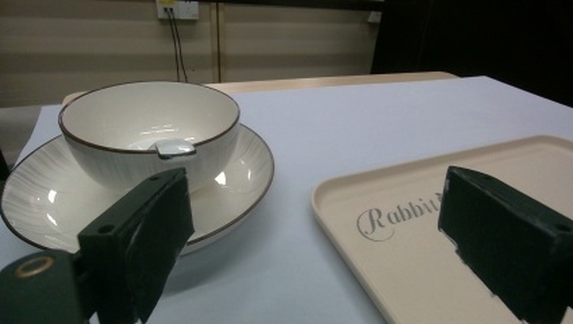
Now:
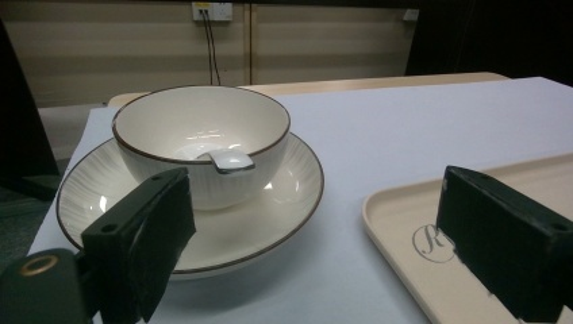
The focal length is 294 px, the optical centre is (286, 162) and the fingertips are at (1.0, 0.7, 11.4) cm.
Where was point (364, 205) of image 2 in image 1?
[313, 193]
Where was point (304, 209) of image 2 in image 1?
[253, 197]
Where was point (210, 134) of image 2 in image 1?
[164, 128]
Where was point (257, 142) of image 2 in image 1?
[209, 134]
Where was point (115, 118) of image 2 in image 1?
[62, 112]
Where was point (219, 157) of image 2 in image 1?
[163, 145]
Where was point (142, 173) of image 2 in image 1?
[90, 165]
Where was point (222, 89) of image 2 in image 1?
[175, 85]
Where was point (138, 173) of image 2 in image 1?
[87, 165]
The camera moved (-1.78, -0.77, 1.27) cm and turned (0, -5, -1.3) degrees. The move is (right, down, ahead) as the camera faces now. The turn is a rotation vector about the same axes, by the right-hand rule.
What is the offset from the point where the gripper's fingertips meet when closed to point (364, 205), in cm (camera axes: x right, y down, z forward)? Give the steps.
Same point in image 1: (313, 193)
Lens distortion: small
With the camera's turn undone = (313, 193) rotated by (0, 5, 1.3) degrees = (338, 194)
Shift in x = 338 − 364 = -26 px
Pixels from centre = 338 − 286 = 52 px
Depth = (focal length × move right − pixels from centre × move ahead) / shift = (294 × (-1.78) − 52 × 1.27) / (-26) = (-523.32 − 66.04) / (-26) = -589.36 / (-26) = 22.7 cm
Right of the camera = (x − centre x) × depth / focal length = (364 − 286) × 22.7 / 294 = 6.0 cm
Down from the camera = (y − centre y) × depth / focal length = (205 − 162) × 22.7 / 294 = 3.3 cm
From the fingertips = (right, down, depth) − fingertips = (6.0, 3.3, 22.7) − (1.0, 0.7, 11.4) = (5.0, 2.6, 11.3) cm
If I closed now, would that point be between the fingertips? no
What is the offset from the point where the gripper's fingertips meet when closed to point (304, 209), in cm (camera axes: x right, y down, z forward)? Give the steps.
Same point in image 1: (253, 197)
Lens distortion: small
With the camera's turn undone = (253, 197) rotated by (0, 5, 1.3) degrees = (278, 196)
Shift in x = 278 − 304 = -26 px
Pixels from centre = 278 − 286 = -8 px
Depth = (focal length × move right − pixels from centre × move ahead) / shift = (294 × (-1.78) − (-8) × 1.27) / (-26) = (-523.32 − (-10.16)) / (-26) = -513.16 / (-26) = 19.7 cm
Right of the camera = (x − centre x) × depth / focal length = (304 − 286) × 19.7 / 294 = 1.2 cm
Down from the camera = (y − centre y) × depth / focal length = (209 − 162) × 19.7 / 294 = 3.1 cm
From the fingertips = (right, down, depth) − fingertips = (1.2, 3.1, 19.7) − (1.0, 0.7, 11.4) = (0.2, 2.4, 8.3) cm
If I closed now, would that point be between the fingertips? no
